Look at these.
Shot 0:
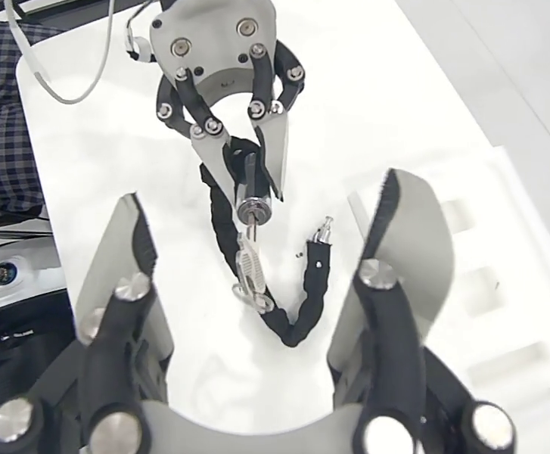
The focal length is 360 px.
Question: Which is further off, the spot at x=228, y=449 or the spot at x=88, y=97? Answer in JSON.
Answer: {"result": "spot at x=88, y=97"}

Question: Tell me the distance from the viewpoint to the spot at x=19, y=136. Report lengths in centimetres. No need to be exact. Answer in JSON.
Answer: {"result_cm": 55}

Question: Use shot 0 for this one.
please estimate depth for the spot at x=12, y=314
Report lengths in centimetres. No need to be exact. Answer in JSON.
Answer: {"result_cm": 70}

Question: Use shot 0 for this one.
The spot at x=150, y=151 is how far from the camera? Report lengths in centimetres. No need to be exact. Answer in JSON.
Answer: {"result_cm": 49}

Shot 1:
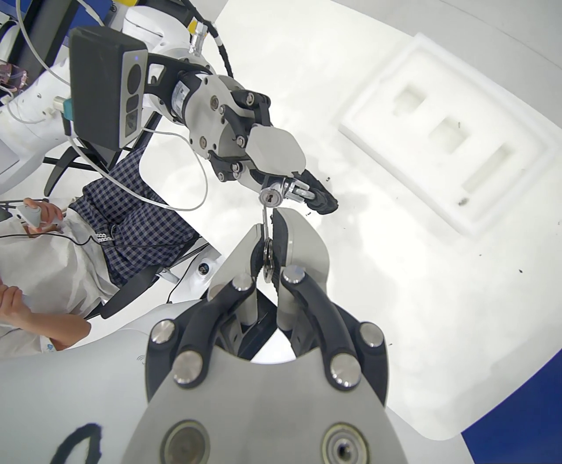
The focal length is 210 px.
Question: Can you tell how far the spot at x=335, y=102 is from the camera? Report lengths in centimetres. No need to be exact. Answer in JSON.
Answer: {"result_cm": 42}

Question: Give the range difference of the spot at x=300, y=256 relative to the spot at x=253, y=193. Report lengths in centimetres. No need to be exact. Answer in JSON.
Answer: {"result_cm": -39}

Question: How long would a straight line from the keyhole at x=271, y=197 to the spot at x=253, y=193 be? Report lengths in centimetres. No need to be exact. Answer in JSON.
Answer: {"result_cm": 33}

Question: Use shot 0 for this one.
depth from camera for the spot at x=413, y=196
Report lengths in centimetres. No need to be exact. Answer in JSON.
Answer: {"result_cm": 10}

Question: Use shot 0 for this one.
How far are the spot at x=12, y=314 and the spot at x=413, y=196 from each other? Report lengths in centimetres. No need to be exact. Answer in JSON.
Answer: {"result_cm": 83}

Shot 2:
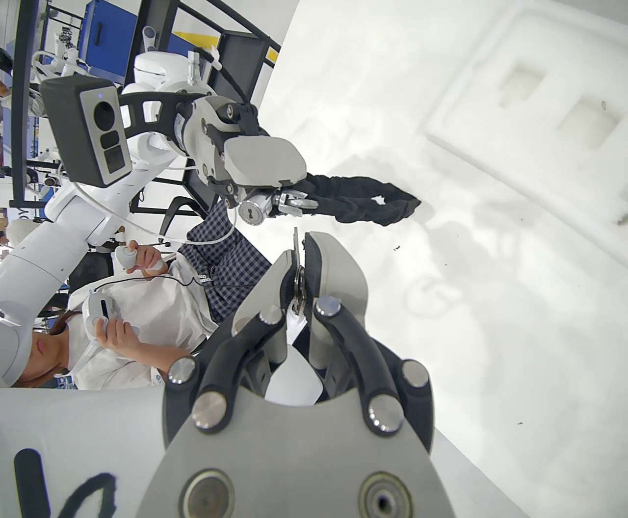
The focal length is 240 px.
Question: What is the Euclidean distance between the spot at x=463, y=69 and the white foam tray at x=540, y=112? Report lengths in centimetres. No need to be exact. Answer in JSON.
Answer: {"result_cm": 11}

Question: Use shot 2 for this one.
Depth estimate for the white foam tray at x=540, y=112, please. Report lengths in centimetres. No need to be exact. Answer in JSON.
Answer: {"result_cm": 26}

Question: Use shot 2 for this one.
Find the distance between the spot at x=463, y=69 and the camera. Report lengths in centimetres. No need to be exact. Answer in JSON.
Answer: {"result_cm": 29}

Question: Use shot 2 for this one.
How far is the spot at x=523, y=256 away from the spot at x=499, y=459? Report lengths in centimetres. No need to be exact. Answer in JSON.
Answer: {"result_cm": 31}

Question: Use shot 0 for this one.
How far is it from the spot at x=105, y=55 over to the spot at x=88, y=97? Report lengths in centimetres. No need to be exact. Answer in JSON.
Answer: {"result_cm": 7}

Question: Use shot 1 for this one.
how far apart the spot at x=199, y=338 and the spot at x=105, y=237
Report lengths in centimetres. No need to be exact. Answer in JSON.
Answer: {"result_cm": 78}

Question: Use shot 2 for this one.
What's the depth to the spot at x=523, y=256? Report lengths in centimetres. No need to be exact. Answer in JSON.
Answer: {"result_cm": 30}

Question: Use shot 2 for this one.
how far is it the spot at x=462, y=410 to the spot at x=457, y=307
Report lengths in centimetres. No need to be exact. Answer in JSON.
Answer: {"result_cm": 17}

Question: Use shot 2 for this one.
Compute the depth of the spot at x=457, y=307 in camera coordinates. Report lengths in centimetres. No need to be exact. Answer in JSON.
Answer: {"result_cm": 35}

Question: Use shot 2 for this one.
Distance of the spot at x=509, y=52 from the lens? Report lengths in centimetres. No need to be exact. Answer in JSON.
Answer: {"result_cm": 27}

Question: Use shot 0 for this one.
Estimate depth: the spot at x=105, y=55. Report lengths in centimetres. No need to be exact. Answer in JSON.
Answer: {"result_cm": 50}

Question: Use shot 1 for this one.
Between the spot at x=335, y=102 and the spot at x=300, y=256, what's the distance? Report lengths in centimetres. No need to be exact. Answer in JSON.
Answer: {"result_cm": 43}

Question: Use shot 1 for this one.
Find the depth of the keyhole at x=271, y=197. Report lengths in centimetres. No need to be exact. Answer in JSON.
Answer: {"result_cm": 16}

